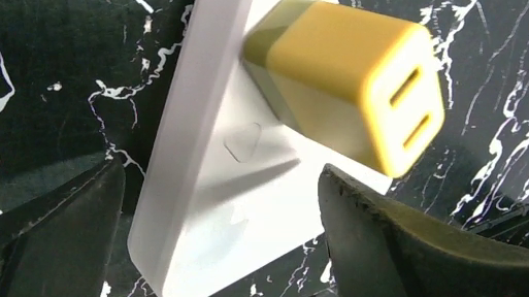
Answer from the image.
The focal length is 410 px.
The gap from the gripper tips to the white socket at 210,175 is around 0.018 meters.
